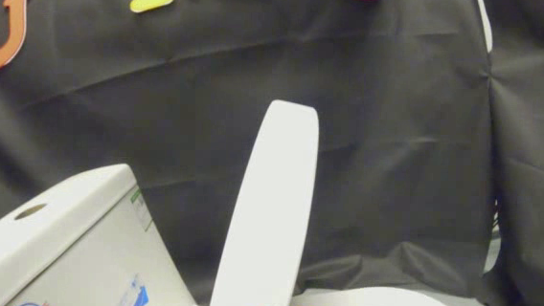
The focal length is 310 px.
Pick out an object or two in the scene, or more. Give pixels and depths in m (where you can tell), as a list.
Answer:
- toilet lid (270, 207)
- tank (62, 265): 0.235 m

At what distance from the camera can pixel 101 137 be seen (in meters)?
0.874

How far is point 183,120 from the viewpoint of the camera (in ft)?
2.922

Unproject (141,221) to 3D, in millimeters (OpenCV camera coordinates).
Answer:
(-208, 118, 445)

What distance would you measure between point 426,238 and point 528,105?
0.692 m

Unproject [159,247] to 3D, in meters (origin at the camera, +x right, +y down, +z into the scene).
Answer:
(-0.195, 0.179, 0.479)

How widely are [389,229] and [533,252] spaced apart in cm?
55.7

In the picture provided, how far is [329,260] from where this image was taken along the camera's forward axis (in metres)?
1.083

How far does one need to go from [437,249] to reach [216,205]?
0.849 m

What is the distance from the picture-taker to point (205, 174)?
951 mm

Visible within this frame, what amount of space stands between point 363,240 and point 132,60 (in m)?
1.047

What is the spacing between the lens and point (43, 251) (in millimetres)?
214

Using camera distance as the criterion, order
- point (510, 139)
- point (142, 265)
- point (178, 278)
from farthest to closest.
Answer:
point (510, 139) → point (178, 278) → point (142, 265)

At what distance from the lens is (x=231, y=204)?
3.248 feet

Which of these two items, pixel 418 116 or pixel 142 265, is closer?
pixel 142 265

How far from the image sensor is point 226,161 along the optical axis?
0.943m

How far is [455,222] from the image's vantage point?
96.5 centimetres

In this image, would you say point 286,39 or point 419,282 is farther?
point 419,282
